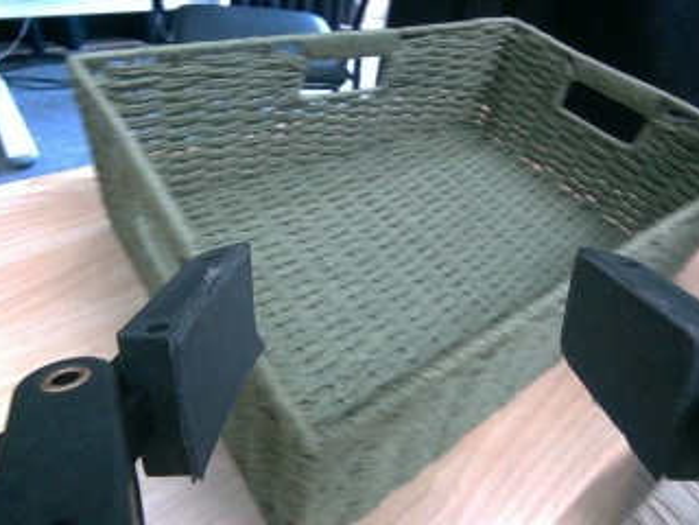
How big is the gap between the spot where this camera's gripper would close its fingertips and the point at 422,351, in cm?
19.1

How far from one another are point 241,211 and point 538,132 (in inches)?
11.61

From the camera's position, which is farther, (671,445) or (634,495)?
(634,495)

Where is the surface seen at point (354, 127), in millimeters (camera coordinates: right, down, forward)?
(5, -119, 421)

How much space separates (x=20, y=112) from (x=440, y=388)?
1.790m

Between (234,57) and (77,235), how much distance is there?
163mm

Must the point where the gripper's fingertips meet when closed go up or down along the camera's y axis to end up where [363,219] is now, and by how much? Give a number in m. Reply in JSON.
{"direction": "up", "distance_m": 0.041}

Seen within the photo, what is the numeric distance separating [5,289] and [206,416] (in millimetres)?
283

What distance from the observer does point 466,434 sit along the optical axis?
0.832 feet

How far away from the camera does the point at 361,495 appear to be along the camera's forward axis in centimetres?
19.3

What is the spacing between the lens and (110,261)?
32.2cm

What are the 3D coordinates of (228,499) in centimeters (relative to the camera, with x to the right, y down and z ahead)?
(-5.6, 11.0, 22.2)

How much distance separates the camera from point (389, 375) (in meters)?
0.279

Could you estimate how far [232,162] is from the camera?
37.0cm

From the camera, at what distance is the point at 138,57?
28.1 cm

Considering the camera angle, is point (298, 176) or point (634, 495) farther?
point (298, 176)

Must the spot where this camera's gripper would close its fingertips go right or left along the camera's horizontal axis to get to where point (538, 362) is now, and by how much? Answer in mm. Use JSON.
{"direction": "right", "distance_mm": 86}

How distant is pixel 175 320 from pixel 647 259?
24.6 cm

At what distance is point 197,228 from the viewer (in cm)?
34.4

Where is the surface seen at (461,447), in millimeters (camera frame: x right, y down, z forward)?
(61, 100, 255)

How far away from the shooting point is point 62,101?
1585 millimetres

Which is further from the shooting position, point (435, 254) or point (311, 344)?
point (435, 254)

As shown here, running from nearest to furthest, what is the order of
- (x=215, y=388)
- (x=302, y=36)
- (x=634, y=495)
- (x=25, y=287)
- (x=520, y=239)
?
(x=215, y=388)
(x=634, y=495)
(x=25, y=287)
(x=302, y=36)
(x=520, y=239)

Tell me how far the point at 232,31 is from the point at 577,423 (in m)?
1.082

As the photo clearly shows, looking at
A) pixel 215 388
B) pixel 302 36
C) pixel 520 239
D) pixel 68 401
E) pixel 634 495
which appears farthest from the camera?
pixel 520 239

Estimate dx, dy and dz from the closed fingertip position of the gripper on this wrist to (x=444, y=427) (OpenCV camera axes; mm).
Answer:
(28, 64, 92)

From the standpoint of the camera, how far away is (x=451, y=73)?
440 millimetres
